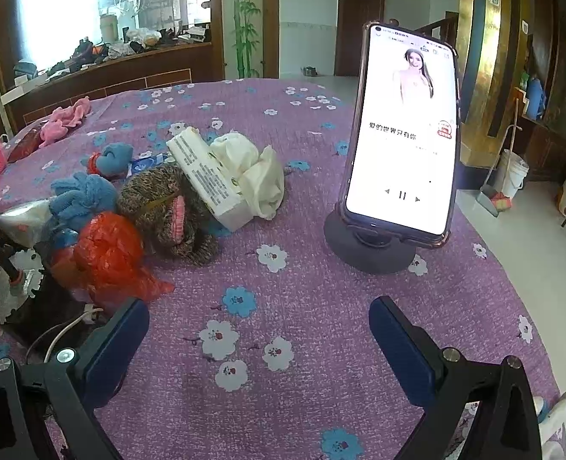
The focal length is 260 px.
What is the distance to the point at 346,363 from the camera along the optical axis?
0.428ft

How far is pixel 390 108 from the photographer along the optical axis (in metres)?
0.140

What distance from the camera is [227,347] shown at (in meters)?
0.133

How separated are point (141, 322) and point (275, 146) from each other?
257 millimetres

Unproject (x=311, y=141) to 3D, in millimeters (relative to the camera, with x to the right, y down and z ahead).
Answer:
(37, -110, 315)

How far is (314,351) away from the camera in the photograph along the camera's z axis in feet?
0.443

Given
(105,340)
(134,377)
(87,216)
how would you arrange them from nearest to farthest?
(105,340) < (134,377) < (87,216)

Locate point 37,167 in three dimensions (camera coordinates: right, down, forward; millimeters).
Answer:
(-386, -98, 270)

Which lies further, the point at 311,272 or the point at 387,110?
the point at 311,272

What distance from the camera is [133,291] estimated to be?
0.438 feet

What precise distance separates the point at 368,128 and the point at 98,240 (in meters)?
0.172

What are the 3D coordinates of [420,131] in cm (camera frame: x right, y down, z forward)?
(8.6, -5.9, 13.7)

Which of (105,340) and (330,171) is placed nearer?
(105,340)

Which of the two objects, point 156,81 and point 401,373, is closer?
point 401,373

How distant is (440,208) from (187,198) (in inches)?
6.45

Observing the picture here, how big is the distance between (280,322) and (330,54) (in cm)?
436.9

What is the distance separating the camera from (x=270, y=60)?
1.014 metres

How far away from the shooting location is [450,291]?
6.53 inches

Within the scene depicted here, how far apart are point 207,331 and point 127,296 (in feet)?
0.169

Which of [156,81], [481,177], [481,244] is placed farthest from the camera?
[481,177]

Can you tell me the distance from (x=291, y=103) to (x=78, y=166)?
366 mm

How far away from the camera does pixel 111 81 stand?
79.6 centimetres

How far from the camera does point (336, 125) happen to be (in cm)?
36.2
